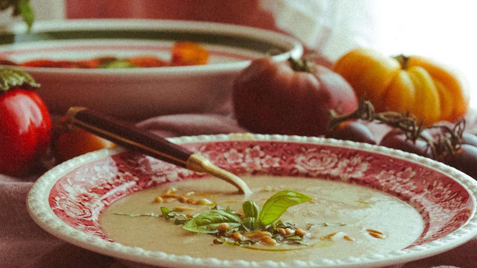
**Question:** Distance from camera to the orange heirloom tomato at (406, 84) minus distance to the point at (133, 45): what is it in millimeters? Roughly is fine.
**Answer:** About -160 mm.

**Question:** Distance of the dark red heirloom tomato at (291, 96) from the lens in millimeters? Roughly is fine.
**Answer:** About 748 mm.

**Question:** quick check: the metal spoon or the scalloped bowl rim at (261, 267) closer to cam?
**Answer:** The scalloped bowl rim.

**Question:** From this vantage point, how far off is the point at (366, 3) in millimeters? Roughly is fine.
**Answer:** About 1006 mm.

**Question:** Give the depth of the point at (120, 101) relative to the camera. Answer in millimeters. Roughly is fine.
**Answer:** About 770 mm.

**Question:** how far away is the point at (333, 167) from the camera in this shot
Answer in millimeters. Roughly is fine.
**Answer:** About 633 mm.

